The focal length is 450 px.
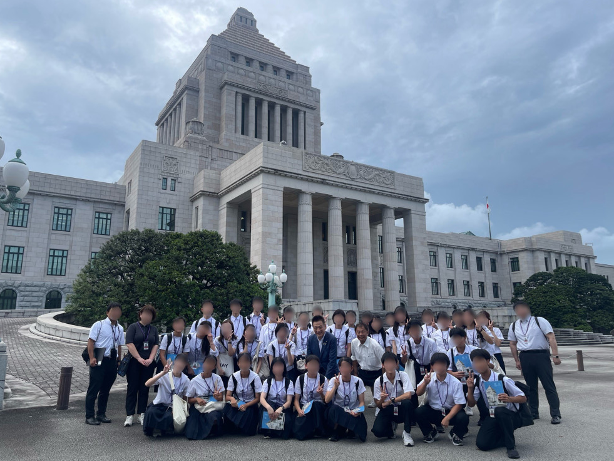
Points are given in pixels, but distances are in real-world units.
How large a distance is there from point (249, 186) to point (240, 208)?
4.70 meters

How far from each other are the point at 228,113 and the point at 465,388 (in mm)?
45698

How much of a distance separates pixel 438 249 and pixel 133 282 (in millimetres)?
43573

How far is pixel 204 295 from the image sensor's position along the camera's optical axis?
2096cm

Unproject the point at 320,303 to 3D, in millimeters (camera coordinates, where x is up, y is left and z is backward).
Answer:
(-4649, -875, -28673)

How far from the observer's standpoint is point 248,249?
36706 mm

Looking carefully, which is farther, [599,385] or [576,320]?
[576,320]

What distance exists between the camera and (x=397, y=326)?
8.84 m

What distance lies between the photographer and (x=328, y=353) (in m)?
8.33

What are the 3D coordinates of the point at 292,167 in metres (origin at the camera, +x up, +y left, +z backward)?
(4.70, 1.08, -33.55)

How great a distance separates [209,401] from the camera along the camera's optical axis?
7.28 m

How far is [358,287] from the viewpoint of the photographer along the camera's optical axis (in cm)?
3587

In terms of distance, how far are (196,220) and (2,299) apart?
15.8m

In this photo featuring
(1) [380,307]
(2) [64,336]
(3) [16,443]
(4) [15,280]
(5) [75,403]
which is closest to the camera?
(3) [16,443]

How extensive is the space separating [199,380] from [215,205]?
103 ft

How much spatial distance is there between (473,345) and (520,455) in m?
2.49

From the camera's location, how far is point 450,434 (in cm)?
673

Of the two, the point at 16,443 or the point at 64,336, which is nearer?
the point at 16,443

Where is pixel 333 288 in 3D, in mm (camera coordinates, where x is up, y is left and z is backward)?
(-4383, -1987, -34051)

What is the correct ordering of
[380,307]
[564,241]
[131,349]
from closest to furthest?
[131,349], [380,307], [564,241]

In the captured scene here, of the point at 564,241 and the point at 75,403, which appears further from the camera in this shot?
the point at 564,241

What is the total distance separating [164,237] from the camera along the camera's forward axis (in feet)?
83.7

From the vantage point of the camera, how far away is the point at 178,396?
716 cm
